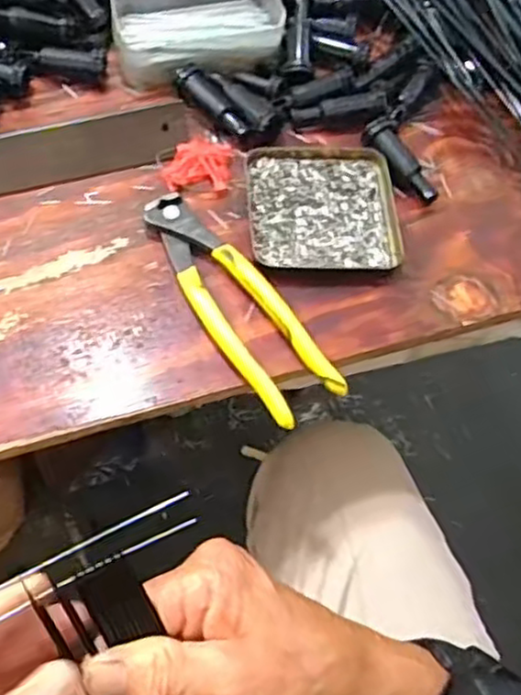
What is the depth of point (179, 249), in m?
0.427
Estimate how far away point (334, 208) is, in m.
0.468
